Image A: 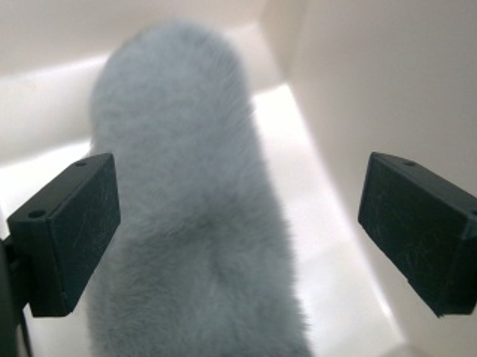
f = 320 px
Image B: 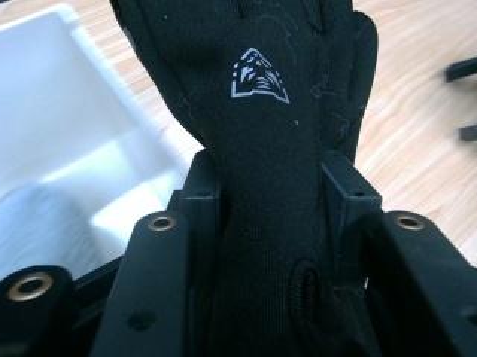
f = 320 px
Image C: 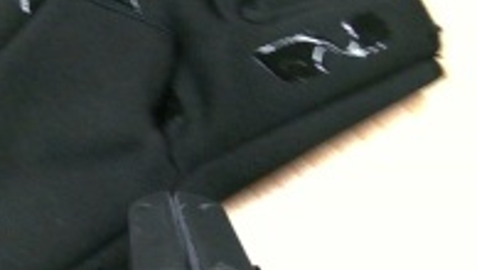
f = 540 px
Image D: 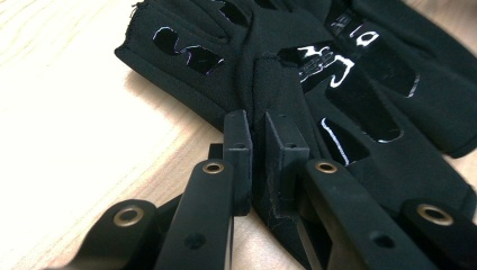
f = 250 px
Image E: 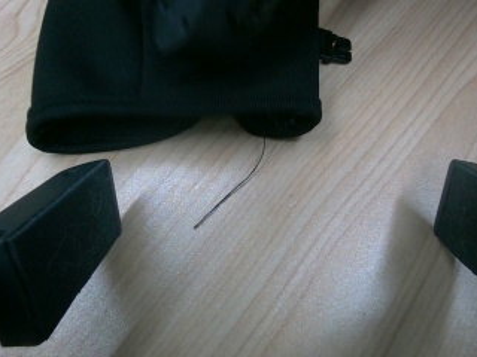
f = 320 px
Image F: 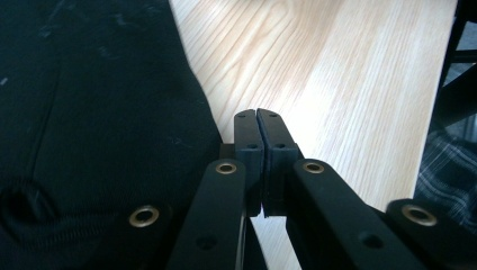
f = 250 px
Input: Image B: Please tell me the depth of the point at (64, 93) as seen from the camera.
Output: Approx. 0.238 metres.
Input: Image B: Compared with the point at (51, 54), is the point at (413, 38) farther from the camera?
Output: Yes.
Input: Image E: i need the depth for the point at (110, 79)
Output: Approx. 0.093 metres.
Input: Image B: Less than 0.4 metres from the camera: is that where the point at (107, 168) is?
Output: Yes.
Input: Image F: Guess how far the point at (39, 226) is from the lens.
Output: Approx. 0.083 metres.
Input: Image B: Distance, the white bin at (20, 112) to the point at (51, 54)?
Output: Approx. 0.053 metres.
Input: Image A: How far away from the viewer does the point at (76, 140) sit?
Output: Approx. 0.204 metres.
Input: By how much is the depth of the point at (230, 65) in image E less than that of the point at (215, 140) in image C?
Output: 0.037 metres.
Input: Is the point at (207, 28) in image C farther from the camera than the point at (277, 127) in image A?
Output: No.
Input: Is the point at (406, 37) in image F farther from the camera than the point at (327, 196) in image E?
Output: Yes.
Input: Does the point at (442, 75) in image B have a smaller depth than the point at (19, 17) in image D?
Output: No.
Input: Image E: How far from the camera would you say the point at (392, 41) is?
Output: Approx. 0.121 metres.
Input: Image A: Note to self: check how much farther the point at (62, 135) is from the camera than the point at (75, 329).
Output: Approx. 0.026 metres.
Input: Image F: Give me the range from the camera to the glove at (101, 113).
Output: Approx. 0.097 metres.
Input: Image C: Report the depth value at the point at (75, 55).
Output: Approx. 0.128 metres.
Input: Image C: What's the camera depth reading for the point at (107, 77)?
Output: Approx. 0.129 metres.
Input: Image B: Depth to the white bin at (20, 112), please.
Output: Approx. 0.231 metres.
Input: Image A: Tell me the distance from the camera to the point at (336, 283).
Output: Approx. 0.221 metres.
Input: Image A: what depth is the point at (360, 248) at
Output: Approx. 0.231 metres.
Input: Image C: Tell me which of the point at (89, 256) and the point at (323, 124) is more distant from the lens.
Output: The point at (323, 124).
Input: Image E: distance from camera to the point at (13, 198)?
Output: Approx. 0.102 metres.
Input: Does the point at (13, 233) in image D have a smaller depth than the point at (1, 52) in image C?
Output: Yes.
